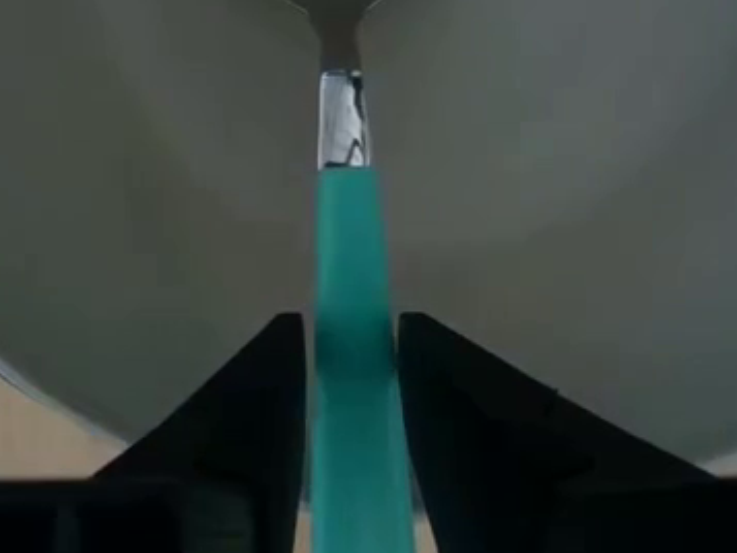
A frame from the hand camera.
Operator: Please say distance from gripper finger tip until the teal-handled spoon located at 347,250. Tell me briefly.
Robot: Close to 1.9 cm.
